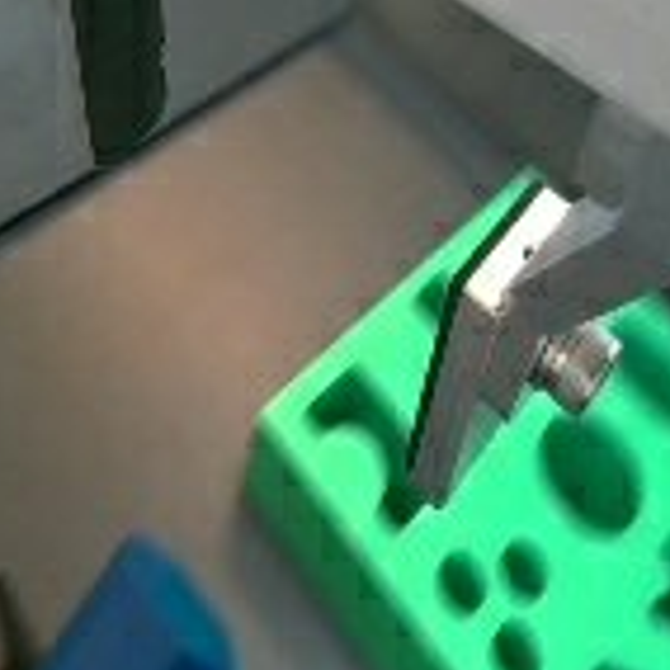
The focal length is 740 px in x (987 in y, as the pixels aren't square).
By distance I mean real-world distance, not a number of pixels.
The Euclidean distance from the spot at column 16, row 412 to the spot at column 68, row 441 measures 30 millimetres.
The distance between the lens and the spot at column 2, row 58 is 407 millimetres.
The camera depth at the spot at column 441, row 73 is 567 millimetres.
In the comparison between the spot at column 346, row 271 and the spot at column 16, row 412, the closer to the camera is the spot at column 16, row 412.
